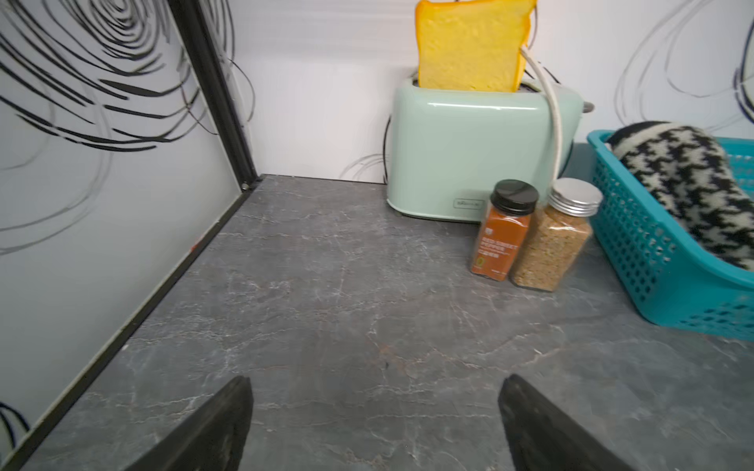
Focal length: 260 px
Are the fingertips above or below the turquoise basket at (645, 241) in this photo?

The fingertips appear below the turquoise basket at (645, 241) in the photo.

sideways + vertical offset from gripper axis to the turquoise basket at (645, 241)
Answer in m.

Go 0.272 metres right and 0.035 metres down.

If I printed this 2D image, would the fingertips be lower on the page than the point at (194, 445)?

No.

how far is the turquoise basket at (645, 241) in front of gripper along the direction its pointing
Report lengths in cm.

That'd be 17.2 centimetres.

